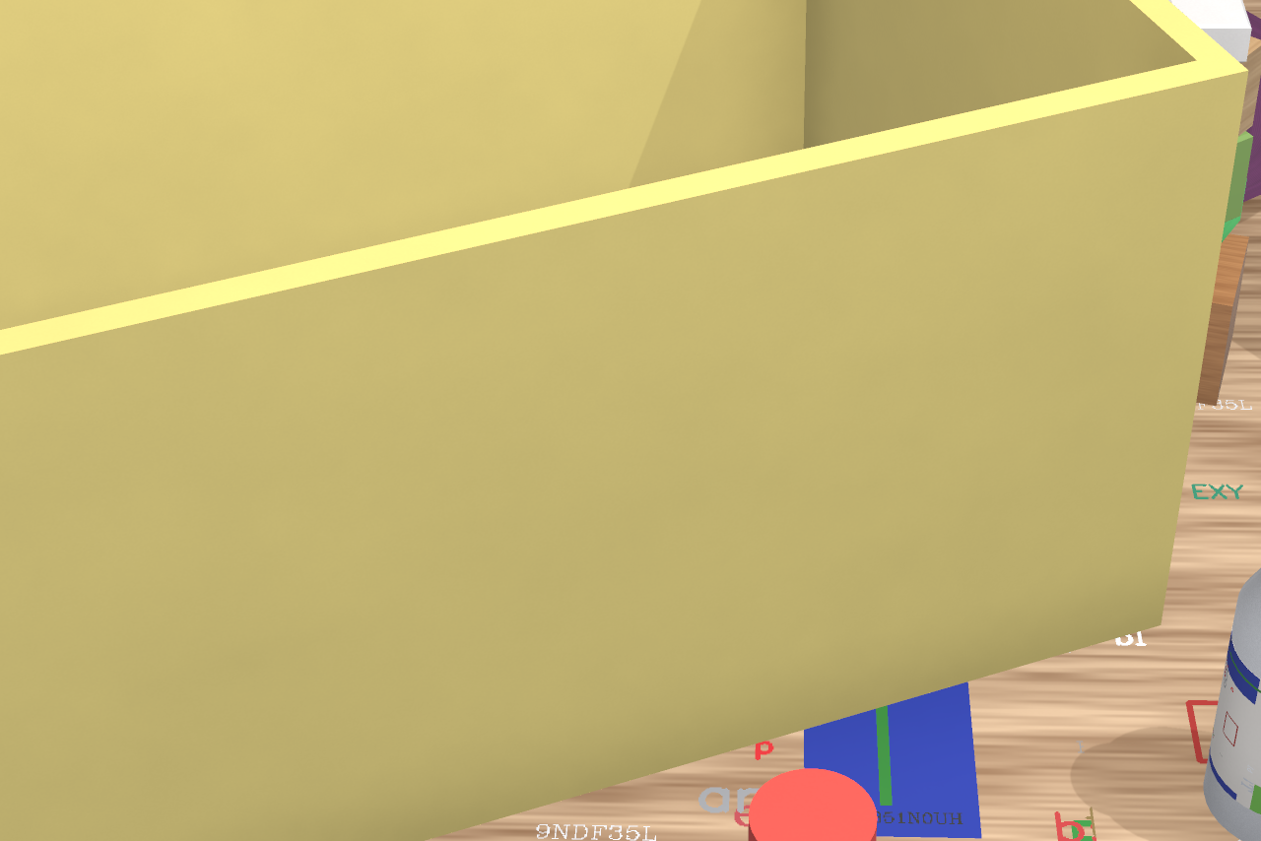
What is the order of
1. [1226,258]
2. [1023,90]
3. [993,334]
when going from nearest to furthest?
[993,334] → [1023,90] → [1226,258]

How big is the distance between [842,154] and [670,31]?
0.315 m

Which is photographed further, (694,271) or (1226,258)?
(1226,258)

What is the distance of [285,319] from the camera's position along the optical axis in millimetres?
591

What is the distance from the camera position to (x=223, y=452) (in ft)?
2.000

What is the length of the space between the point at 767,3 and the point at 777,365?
1.040 ft

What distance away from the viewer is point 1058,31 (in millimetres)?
737

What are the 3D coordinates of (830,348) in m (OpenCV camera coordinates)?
(0.058, -0.021, 0.663)

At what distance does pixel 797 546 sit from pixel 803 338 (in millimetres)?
80

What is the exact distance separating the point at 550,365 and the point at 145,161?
31.1cm

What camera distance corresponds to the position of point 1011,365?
2.272ft

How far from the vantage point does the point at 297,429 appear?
613mm

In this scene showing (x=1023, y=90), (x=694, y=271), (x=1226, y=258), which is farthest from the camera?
(x=1226, y=258)

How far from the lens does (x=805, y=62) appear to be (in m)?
0.960

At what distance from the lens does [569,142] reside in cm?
94.3

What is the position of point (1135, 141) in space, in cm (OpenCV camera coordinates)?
(14.4, -8.0, 65.6)

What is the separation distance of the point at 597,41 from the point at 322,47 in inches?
4.44

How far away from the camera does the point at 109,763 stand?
66.2cm

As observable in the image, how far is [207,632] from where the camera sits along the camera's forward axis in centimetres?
64.5

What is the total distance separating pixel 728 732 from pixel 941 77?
25.5cm

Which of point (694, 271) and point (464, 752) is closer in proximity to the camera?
point (694, 271)

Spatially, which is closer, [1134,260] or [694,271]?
[694,271]

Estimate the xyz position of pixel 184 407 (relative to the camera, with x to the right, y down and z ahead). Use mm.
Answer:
(-116, -3, 596)
